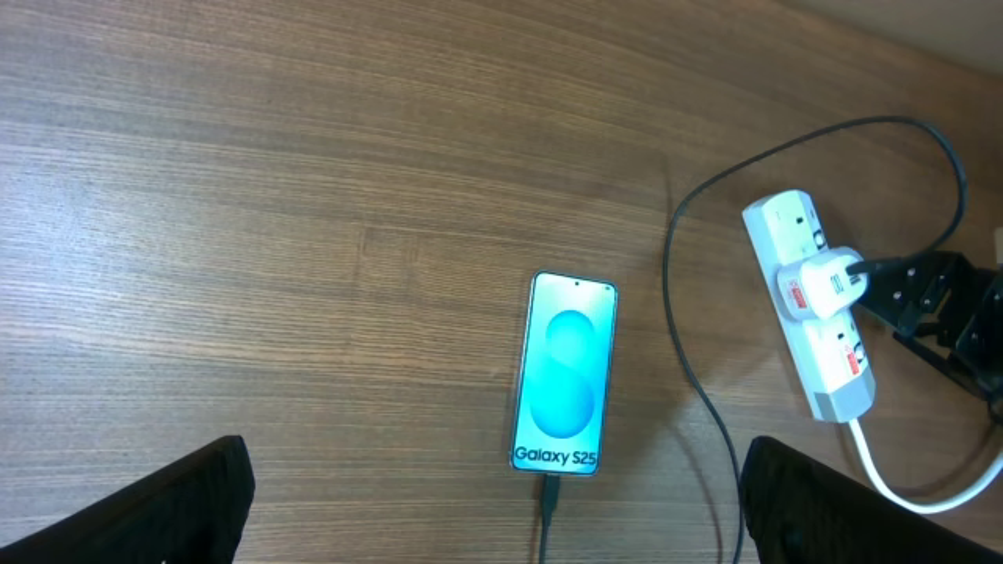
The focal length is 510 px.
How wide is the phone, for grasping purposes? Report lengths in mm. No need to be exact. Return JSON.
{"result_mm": 70}
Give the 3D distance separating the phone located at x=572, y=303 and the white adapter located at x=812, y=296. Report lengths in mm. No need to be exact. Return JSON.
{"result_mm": 194}
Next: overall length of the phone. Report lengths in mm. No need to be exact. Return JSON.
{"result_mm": 145}
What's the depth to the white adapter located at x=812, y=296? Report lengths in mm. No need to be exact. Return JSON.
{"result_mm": 402}
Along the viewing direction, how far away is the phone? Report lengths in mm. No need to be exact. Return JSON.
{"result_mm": 387}
